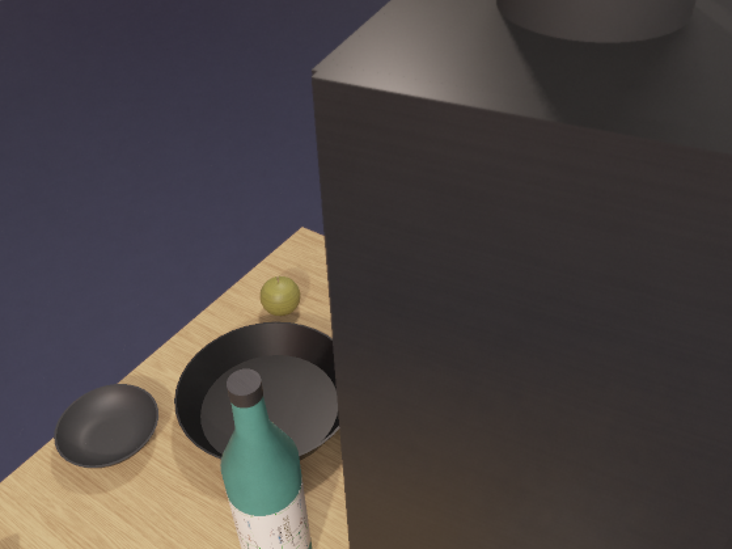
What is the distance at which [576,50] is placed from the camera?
31.0 cm

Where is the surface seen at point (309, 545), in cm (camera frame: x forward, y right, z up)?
(79.8, -6.2, -29.5)

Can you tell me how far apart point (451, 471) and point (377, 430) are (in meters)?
0.048

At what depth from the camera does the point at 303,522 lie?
2.472 ft

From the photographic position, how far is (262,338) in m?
1.048

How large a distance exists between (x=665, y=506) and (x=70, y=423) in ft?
2.619

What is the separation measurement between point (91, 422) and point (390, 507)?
61.8cm

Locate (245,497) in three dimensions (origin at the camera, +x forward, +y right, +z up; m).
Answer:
(0.681, -0.113, -0.208)

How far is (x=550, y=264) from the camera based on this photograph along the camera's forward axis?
305 millimetres

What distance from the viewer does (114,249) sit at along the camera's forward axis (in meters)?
2.705

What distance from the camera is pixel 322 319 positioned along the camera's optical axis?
1113 millimetres

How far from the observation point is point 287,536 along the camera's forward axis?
2.417 feet

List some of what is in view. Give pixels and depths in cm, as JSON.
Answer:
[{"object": "pan", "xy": [284, 378], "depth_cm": 102.1}, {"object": "bowl", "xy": [106, 426], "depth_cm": 96.5}, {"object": "bottle", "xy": [265, 490], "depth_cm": 67.6}]

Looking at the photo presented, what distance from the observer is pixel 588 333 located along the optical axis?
12.58 inches
